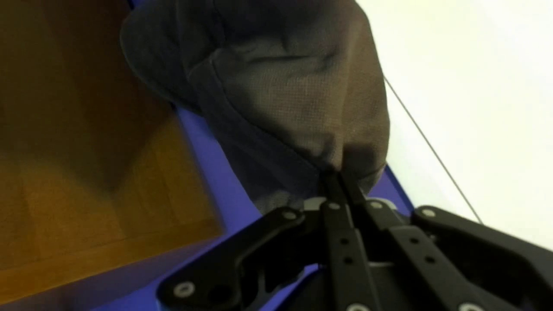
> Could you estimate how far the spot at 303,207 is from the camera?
13.6 cm
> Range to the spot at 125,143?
49.2 cm
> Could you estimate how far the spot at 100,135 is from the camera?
46.7 cm
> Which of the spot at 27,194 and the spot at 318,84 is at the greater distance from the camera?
the spot at 27,194
